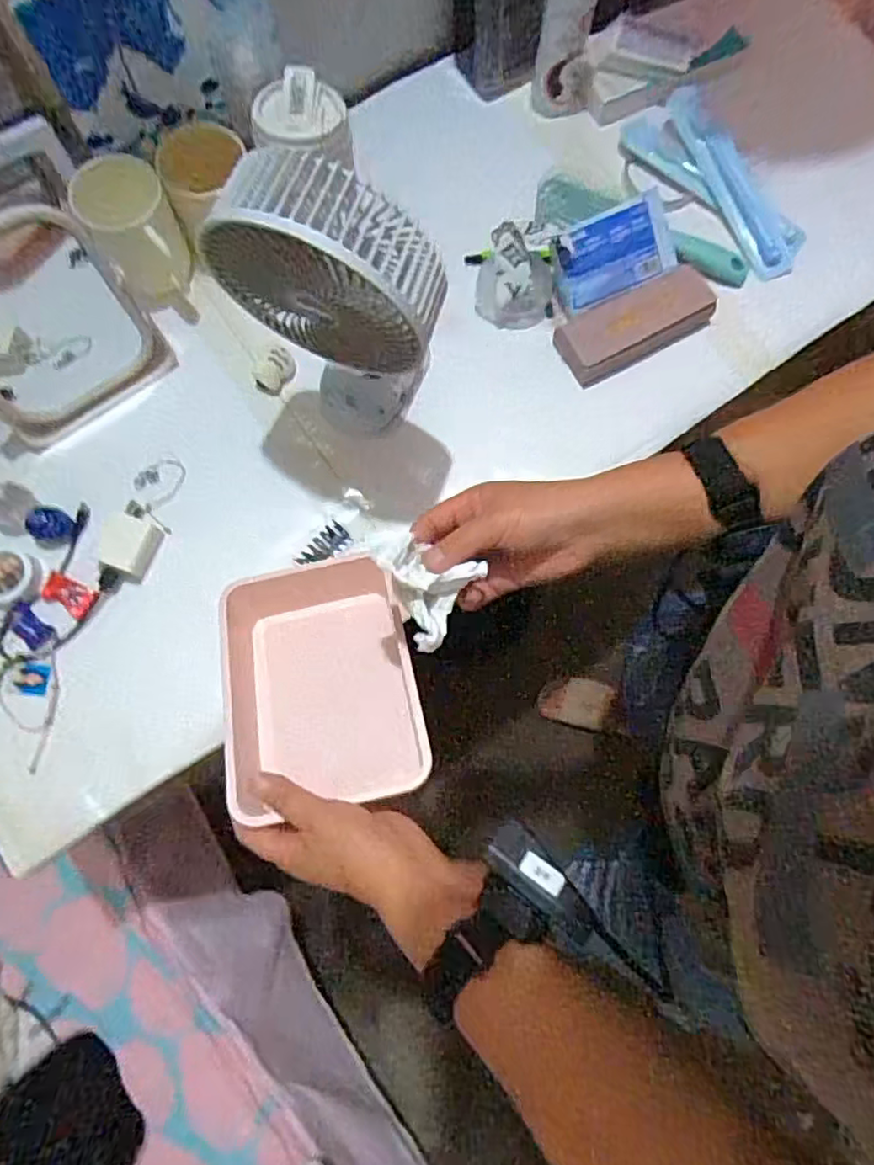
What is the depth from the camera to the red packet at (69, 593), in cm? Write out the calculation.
Opposite edges: (45, 580), (91, 609)
True size across the view ≈ 5.0 cm
Size in the image = √((91 − 45)² + (609 − 580)²) = 54 px
Focal length ≈ 640 px
Distance from the camera = focal length × true size ÷ size in the image = 640 × 5.0 ÷ 54 = 59.3 cm
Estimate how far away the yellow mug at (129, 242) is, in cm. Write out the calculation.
Opposite edges: (79, 167), (189, 315)
True size across the view ≈ 18.0 cm
Size in the image = √((189 − 79)² + (315 − 167)²) = 184 px
Distance from the camera = focal length × true size ÷ size in the image = 640 × 18.0 ÷ 184 = 62.6 cm
